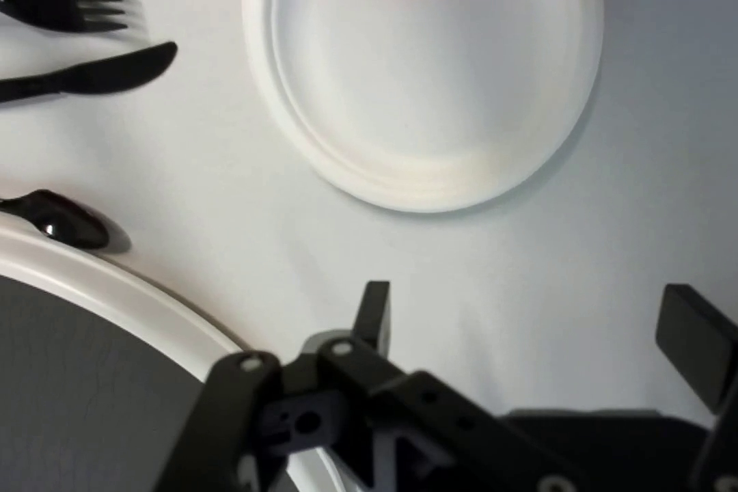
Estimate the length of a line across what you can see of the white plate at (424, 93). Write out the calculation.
True size ≈ 14.2 cm
Edges: (269, 105), (584, 105)
Size in the image = 584 − 269 = 315 px
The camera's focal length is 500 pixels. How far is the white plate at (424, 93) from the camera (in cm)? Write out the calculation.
Distance = focal length × true size ÷ size in the image = 500 × 14.2 ÷ 315 = 22.5 cm
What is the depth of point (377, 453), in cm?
9.7
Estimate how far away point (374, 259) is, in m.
0.27
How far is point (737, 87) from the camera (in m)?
0.22
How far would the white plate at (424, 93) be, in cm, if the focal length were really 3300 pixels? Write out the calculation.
Distance = focal length × true size ÷ size in the image = 3300 × 14.2 ÷ 315 = 148.8 cm
